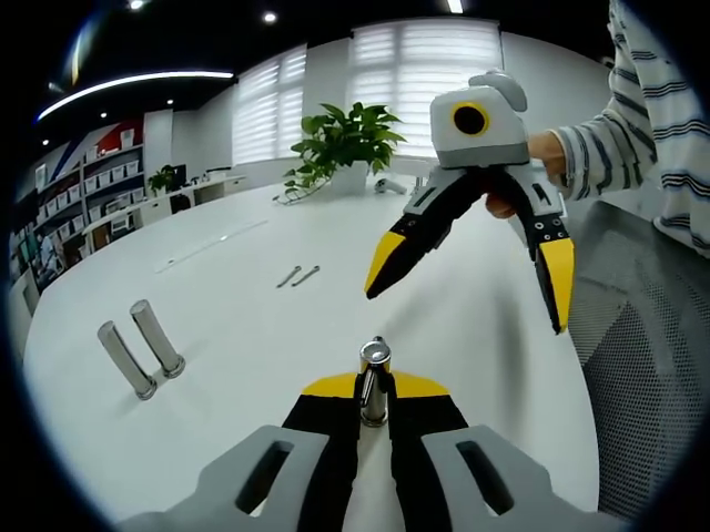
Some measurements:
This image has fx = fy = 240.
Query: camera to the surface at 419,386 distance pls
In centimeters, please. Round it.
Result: 9cm
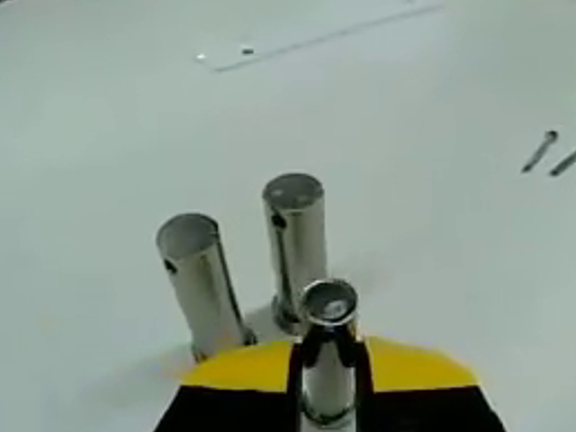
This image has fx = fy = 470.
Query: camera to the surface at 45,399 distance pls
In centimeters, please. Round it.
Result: 16cm
